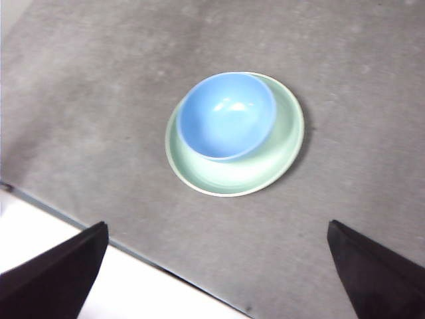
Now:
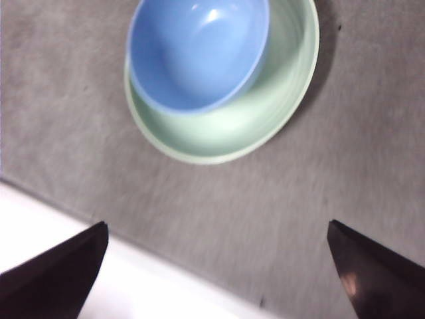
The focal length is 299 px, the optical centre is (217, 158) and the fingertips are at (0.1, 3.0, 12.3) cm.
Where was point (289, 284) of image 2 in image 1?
[271, 296]
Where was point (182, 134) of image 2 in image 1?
[199, 176]
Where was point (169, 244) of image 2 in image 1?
[176, 259]
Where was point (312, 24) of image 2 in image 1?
[298, 123]
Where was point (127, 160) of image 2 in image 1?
[152, 193]
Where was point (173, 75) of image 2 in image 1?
[202, 137]
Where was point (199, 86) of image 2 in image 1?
[219, 146]
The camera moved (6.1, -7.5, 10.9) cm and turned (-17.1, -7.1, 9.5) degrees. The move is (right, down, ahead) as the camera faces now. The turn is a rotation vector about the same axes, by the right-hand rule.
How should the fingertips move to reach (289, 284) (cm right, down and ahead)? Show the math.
Same point in image 1: (271, 296)
Lens distortion: small
Corrected for the turn = (271, 296) rotated by (17.1, 7.1, -9.5) degrees = (318, 188)
Disparity in y = 188 - 284 = -96 px
Pixels from centre = 188 - 158 = 30 px
Depth = (focal length * move down - pixels from centre * move ahead) / disparity = (299 * (-7.5) - 30 * 10.9) / (-96) = (-2242.5 - 327) / (-96) = -2569.5 / (-96) = 26.8 cm
Right of the camera = (x - centre x) * depth / focal length = (289 - 217) * 26.8 / 299 = 6.5 cm
Down from the camera = (y - centre y) * depth / focal length = (284 - 158) * 26.8 / 299 = 11.3 cm
Offset = (right, down, depth) - fingertips = (6.5, 11.3, 26.8) - (0.1, 3.0, 12.3) = (6.4, 8.3, 14.5) cm
Would the fingertips close on that exact spot? no
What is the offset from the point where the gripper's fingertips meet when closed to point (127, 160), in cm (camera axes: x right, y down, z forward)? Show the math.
Same point in image 1: (152, 193)
Lens distortion: small
Corrected for the turn = (152, 193) rotated by (17.1, 7.1, -9.5) degrees = (189, 111)
Disparity in x = 189 - 127 = 62 px
Pixels from centre = 189 - 217 = -28 px
Depth = (focal length * move right - pixels from centre * move ahead) / disparity = (299 * 6.1 - (-28) * 10.9) / 62 = (1823.9 - (-305.2)) / 62 = 2129.1 / 62 = 34.3 cm
Right of the camera = (x - centre x) * depth / focal length = (127 - 217) * 34.3 / 299 = -10.3 cm
Down from the camera = (y - centre y) * depth / focal length = (160 - 158) * 34.3 / 299 = 0.2 cm
Offset = (right, down, depth) - fingertips = (-10.3, 0.2, 34.3) - (0.1, 3.0, 12.3) = (-10.4, -2.8, 22.0) cm
Would the fingertips close on that exact spot? no
